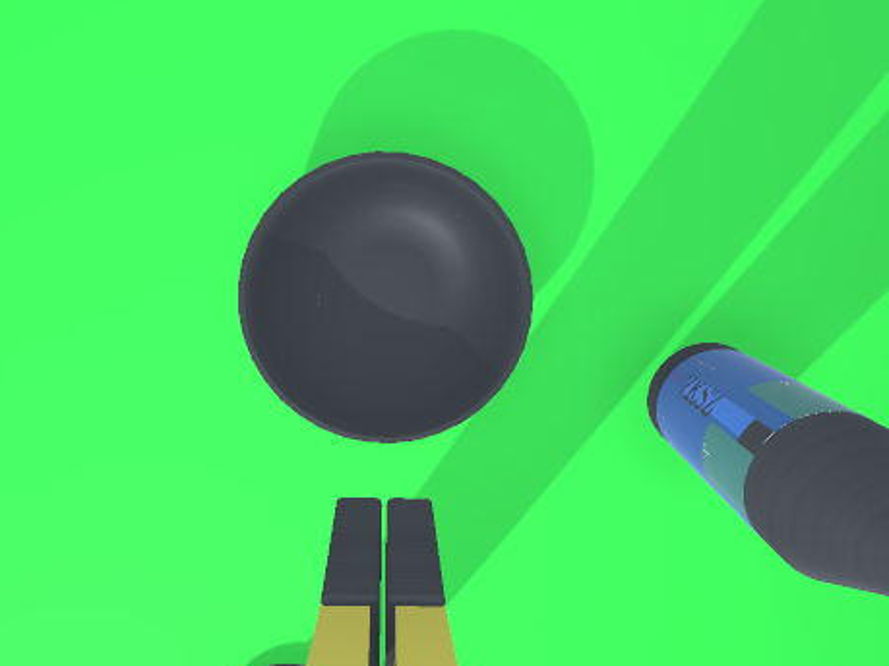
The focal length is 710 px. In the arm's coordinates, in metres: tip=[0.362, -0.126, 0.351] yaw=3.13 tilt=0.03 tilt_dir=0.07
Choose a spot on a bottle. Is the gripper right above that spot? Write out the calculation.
Bottle: pixel (781, 459)
Where the gripper would land: (399, 286)
Error right in the image ≈ 0.136 m
Error up in the image ≈ -0.041 m
Image right, in the arm's axes = (cos(yaw), sin(yaw)) = (cos(3.13), sin(3.13)) = (-1.000, 0.012)
Image up, in the arm's axes = (-sin(yaw), cos(yaw)) = (-0.012, -1.000)
Move = error right × image right + error up × image up = 0.136 × (-1.000, 0.012) + (-0.041) × (-0.012, -1.000) = (-0.136, 0.043) m
New position = tip + move = (0.362, -0.126) + (-0.136, 0.043) = (0.226, -0.083) m
Distance to move = √((-0.136)² + 0.043²) = 0.143 m
Lined up (within 0.02 m)? 0.143 ≥ 0.02, so no
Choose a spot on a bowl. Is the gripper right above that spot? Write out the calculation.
Bowl: pixel (384, 297)
Where the gripper would land: (399, 286)
Error right in the image ≈ -0.008 m
Error up in the image ≈ -0.005 m
Image right, in the arm's axes = (cos(yaw), sin(yaw)) = (cos(3.13), sin(3.13)) = (-1.000, 0.012)
Image up, in the arm's axes = (-sin(yaw), cos(yaw)) = (-0.012, -1.000)
Move = error right × image right + error up × image up = -0.008 × (-1.000, 0.012) + (-0.005) × (-0.012, -1.000) = (0.008, 0.005) m
New position = tip + move = (0.362, -0.126) + (0.008, 0.005) = (0.370, -0.121) m
Distance to move = √(0.008² + 0.005²) = 0.009 m
Lined up (within 0.02 m)? 0.009 < 0.02, so yes
